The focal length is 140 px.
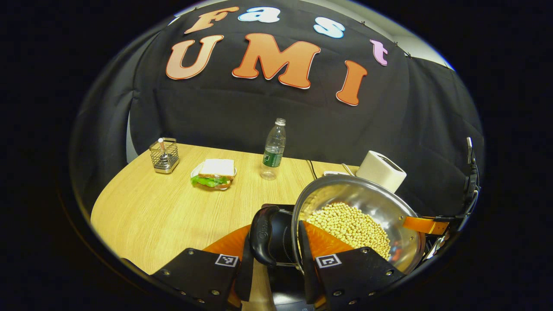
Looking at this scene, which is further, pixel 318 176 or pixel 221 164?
pixel 318 176

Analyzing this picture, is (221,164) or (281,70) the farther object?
(281,70)

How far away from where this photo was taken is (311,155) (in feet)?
2.406

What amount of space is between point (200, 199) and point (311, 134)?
0.584m

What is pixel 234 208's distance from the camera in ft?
1.114

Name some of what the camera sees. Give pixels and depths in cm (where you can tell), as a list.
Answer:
- bottle (272, 149): 43.1 cm
- table (151, 207)
- pot (358, 216): 21.6 cm

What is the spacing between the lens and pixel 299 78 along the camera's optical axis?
0.533 metres

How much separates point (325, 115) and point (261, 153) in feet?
1.308

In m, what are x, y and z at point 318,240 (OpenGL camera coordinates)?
(0.035, -0.080, -0.094)

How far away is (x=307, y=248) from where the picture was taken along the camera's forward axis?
0.273 ft

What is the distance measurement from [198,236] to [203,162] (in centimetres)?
28.5

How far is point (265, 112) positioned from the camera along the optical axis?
0.623m

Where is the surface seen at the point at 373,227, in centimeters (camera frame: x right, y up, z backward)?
(19.1, -15.8, -19.1)

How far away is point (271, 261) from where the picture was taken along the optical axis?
0.265 feet

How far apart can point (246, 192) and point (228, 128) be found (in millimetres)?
404

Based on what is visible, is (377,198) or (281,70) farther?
(281,70)

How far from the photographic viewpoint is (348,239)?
164 mm

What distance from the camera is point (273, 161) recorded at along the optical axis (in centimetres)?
45.1
